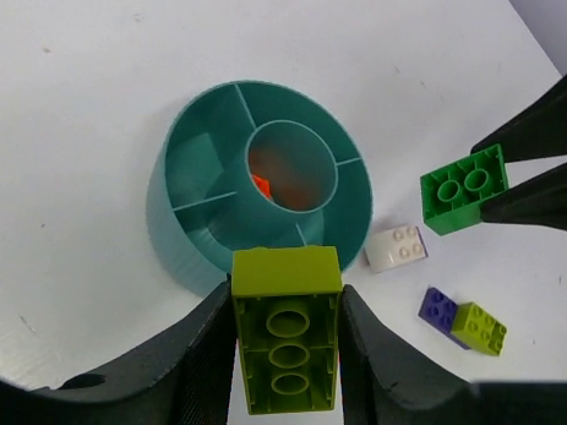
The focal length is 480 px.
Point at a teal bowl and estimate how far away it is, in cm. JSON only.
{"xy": [290, 154], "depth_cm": 33.3}
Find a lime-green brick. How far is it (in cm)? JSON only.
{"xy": [475, 328], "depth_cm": 44.1}
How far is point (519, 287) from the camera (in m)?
0.527
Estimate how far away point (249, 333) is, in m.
0.144
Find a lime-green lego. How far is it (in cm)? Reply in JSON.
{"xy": [285, 287], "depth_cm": 13.3}
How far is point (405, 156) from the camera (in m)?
0.506
